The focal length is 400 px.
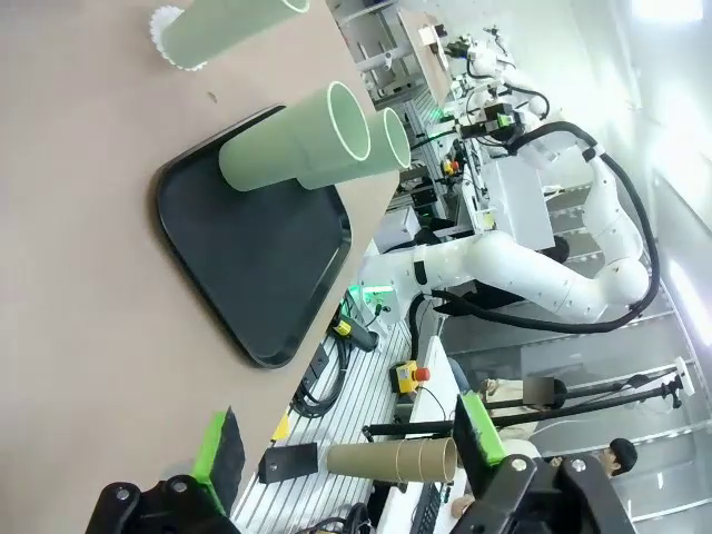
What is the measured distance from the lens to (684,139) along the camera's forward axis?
2.227 meters

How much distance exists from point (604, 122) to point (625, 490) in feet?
13.890

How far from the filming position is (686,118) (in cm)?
206.8

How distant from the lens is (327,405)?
78.4cm

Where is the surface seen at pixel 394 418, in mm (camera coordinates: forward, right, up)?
(1065, 111, -410)

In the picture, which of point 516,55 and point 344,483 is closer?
point 344,483

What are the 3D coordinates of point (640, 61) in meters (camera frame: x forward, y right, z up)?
(2.522, 2.490, 1.822)

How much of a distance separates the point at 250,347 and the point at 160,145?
0.778 feet

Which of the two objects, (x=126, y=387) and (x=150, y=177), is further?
(x=150, y=177)

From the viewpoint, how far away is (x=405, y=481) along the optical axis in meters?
0.674

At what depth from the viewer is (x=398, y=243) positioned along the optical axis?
91.89 inches

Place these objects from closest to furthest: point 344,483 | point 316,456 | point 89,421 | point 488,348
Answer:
point 89,421 < point 316,456 < point 344,483 < point 488,348

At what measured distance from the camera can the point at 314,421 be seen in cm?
74.9

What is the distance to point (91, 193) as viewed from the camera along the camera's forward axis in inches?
11.38

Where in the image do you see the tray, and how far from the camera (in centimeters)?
(257,245), 47.7 centimeters

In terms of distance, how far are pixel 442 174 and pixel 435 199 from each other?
250 mm

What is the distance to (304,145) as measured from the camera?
1.246 ft

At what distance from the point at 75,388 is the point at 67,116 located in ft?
0.746
